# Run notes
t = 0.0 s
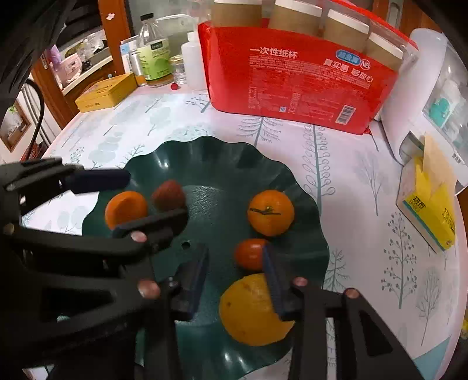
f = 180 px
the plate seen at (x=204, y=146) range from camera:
193 mm
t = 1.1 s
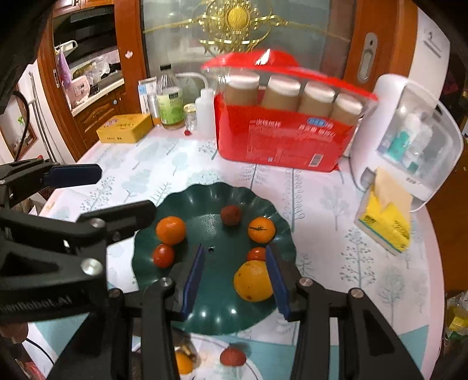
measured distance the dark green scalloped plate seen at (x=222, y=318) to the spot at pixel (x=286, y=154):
318 mm
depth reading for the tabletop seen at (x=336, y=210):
320 mm
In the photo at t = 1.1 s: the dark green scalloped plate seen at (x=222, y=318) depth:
195 mm
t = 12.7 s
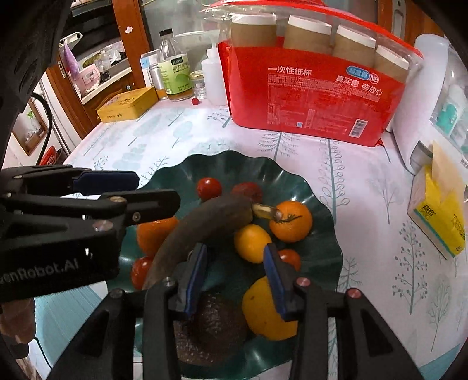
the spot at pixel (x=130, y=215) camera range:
77 mm
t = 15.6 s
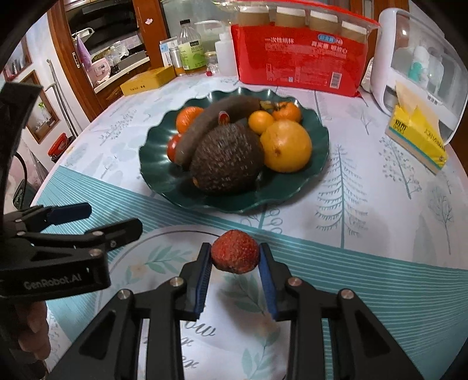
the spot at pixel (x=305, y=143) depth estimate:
150 mm
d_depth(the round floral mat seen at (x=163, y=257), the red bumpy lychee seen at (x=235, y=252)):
50 mm
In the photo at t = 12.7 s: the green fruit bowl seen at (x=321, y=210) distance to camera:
164 mm
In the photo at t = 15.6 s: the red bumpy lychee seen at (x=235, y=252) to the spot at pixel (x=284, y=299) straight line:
42 mm
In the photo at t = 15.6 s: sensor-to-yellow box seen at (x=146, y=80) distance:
405 mm
